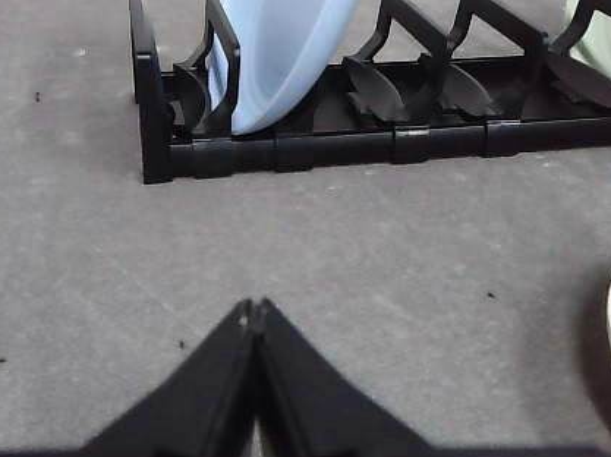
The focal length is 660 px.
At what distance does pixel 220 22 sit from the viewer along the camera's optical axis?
38.2cm

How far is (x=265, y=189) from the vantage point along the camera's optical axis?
1.240 ft

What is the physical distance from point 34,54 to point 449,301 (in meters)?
0.373

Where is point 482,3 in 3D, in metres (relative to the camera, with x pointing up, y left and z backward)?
(0.153, -0.120, -0.455)

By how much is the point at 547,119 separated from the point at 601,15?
0.148 m

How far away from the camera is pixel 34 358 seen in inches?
10.45

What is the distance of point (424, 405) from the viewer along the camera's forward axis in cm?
26.8

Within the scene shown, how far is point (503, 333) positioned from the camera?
0.304 meters

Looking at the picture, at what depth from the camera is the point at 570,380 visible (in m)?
0.287

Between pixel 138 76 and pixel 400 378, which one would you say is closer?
pixel 400 378

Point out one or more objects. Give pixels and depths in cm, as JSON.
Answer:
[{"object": "rack", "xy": [390, 135], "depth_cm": 40.5}]

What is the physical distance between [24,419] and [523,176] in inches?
12.06

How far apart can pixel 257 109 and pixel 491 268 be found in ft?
0.498

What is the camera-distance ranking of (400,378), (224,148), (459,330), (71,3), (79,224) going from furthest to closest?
(71,3), (224,148), (79,224), (459,330), (400,378)

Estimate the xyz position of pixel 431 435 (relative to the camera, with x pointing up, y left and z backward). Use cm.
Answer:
(-7.6, -4.6, -25.7)

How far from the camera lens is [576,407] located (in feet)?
0.904

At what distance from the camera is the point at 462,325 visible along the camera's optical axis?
30.5 cm

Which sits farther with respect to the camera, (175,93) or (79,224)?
(175,93)
